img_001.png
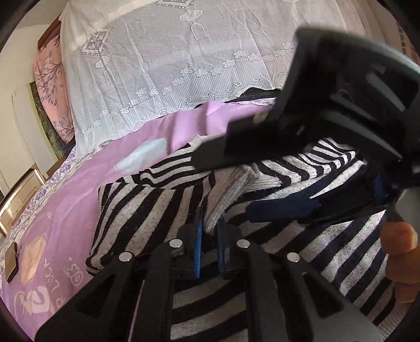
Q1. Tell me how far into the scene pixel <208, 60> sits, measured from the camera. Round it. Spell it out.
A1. fifty-four centimetres

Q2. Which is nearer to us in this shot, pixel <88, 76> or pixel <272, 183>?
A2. pixel <272, 183>

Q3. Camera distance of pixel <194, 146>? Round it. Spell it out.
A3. thirty-three centimetres

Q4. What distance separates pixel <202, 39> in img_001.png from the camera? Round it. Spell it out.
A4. forty-eight centimetres

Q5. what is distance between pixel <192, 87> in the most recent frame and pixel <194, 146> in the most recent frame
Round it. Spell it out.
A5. forty-two centimetres

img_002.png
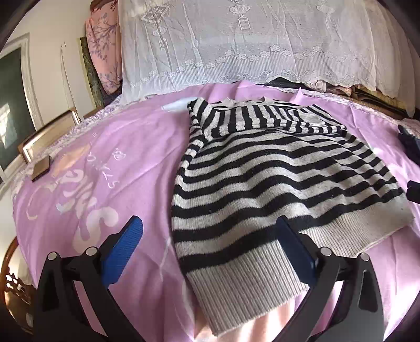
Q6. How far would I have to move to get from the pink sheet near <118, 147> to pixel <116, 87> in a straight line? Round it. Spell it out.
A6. one hundred seventeen centimetres

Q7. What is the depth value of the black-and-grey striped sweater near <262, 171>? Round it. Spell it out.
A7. eighteen centimetres

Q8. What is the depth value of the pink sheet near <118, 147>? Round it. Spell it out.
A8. thirty-two centimetres

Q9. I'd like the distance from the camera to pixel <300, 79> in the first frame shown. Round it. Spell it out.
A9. four centimetres

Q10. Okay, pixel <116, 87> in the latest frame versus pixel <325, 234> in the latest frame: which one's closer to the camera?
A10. pixel <325, 234> in the latest frame

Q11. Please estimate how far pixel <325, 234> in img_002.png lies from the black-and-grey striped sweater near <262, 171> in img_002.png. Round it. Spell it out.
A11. ten centimetres

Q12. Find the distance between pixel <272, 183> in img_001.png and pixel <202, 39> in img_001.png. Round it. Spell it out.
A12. sixty-three centimetres

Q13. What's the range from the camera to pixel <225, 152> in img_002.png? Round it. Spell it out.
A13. twenty-three centimetres

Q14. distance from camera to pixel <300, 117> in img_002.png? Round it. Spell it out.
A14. thirty-four centimetres

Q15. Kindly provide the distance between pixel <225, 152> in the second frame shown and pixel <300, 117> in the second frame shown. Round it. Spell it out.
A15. twenty-six centimetres

